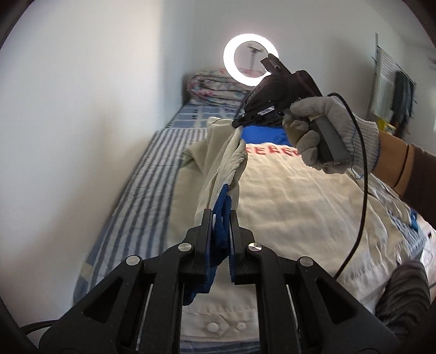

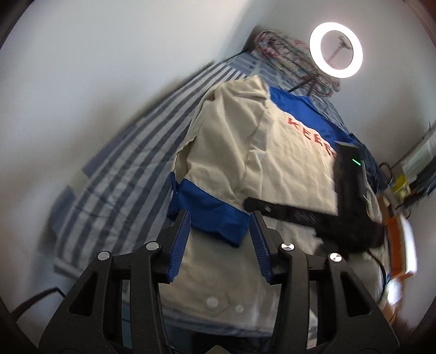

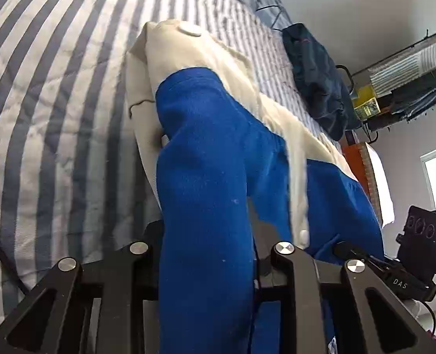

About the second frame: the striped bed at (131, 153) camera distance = 24.3 centimetres
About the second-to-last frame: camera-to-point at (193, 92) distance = 40.0 centimetres
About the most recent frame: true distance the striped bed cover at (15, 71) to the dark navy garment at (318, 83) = 52.3 centimetres
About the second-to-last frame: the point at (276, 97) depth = 54.0 centimetres
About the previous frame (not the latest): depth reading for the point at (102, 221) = 16.4 centimetres
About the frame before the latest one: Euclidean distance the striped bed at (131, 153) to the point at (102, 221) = 12.1 centimetres
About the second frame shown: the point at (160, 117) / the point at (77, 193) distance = 21.3 centimetres
